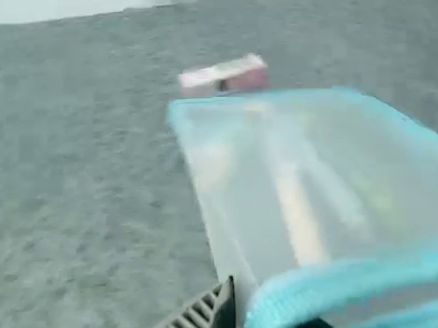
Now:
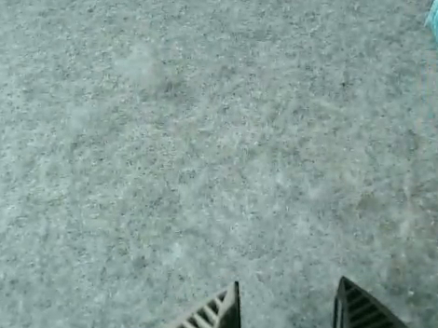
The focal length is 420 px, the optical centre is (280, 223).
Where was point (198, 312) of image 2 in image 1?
on the gripper
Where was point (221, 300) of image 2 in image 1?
on the gripper
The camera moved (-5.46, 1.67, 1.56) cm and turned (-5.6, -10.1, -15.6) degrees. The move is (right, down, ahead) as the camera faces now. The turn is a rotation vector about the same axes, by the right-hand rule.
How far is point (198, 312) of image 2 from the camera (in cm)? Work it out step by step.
Match in image 1: it moves with the camera, so can't triangulate
Estimated depth: about 11.4 cm
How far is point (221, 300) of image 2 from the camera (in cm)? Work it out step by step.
Match in image 1: it moves with the camera, so can't triangulate
Estimated depth: about 12.1 cm
